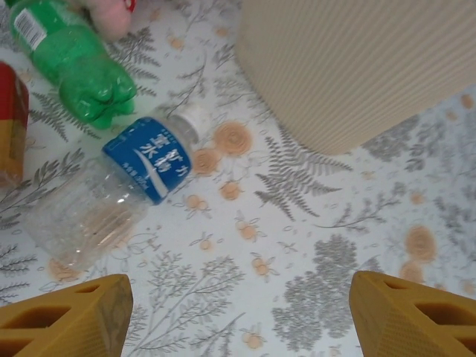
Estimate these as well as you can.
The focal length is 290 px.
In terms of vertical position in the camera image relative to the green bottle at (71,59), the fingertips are further down.
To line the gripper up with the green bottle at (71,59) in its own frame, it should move 13.8 centimeters to the left and 5.8 centimeters up.
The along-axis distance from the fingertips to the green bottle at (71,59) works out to 18.6 centimeters.
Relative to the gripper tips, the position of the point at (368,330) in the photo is lower.
